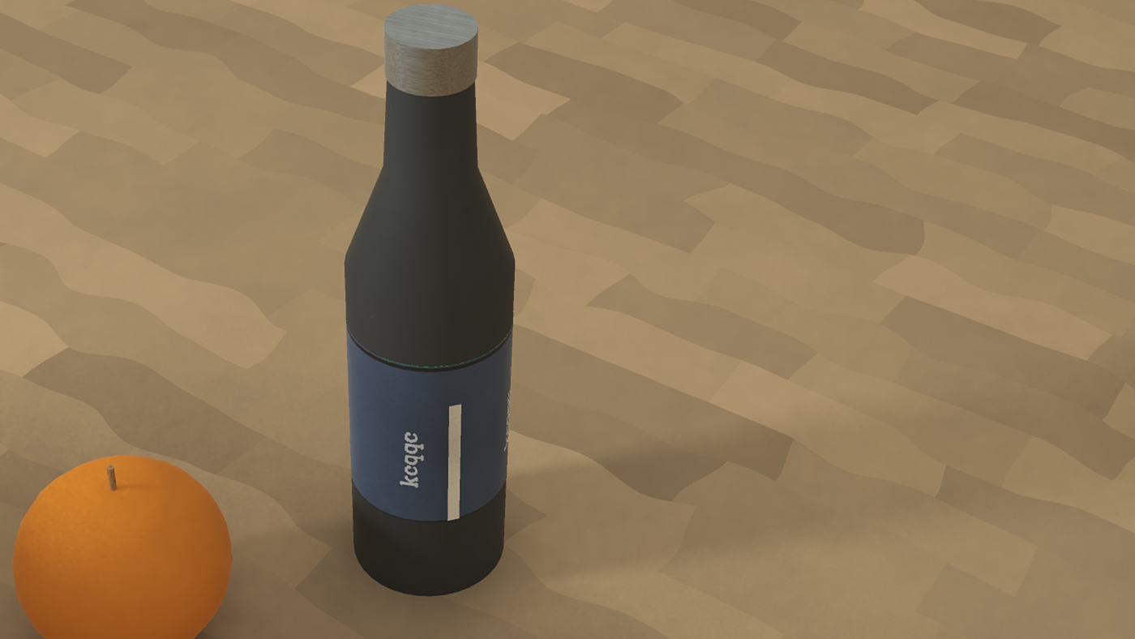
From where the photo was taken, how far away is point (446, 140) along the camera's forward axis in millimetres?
564

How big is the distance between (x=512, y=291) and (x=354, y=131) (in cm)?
34.8

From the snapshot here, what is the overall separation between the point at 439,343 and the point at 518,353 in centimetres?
19.8

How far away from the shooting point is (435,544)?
2.148ft

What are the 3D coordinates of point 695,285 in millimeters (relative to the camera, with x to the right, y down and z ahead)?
(62, -16, 840)

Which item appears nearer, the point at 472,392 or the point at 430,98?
the point at 430,98

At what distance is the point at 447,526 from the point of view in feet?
2.13

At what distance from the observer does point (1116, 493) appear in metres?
0.74

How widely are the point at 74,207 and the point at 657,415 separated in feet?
1.04

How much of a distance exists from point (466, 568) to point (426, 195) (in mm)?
166

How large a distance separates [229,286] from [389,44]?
29.9 centimetres

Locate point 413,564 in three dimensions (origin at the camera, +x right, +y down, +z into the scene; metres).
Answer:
(-0.059, 0.093, 0.661)

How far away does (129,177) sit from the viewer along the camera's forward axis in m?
0.89

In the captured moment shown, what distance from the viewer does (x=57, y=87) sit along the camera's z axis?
95.4 centimetres

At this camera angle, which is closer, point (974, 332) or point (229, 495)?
point (229, 495)

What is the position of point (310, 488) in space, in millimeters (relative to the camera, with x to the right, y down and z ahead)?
(-106, 70, 715)

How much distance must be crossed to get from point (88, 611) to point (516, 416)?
224mm

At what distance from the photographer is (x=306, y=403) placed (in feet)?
2.48

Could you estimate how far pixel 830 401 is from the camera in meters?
0.78

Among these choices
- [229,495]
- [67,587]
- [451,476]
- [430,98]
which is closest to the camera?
[430,98]

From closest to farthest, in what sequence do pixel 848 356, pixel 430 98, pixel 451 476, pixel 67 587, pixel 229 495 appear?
pixel 430 98, pixel 67 587, pixel 451 476, pixel 229 495, pixel 848 356

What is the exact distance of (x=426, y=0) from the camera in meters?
1.06

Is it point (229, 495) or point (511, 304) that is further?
point (229, 495)
